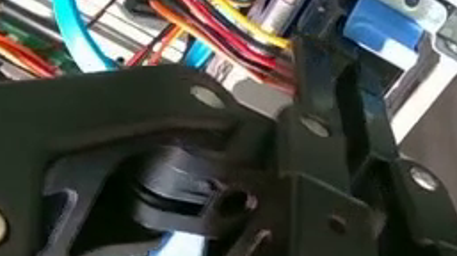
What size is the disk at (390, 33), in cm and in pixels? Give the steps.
Real size ≈ 1.7 cm
Edges: (351, 12), (418, 49)
Size in pixels = √((418 - 351)² + (49 - 12)²) = 77 px
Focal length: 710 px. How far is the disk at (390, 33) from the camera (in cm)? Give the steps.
Distance from the camera = focal length × real size / size in pixels = 710 × 1.7 / 77 = 15.7 cm
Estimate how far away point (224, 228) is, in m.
0.115
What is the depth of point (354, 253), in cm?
9.1
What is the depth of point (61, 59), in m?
0.323
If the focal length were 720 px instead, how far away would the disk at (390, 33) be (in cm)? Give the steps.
Distance from the camera = focal length × real size / size in pixels = 720 × 1.7 / 77 = 15.9 cm
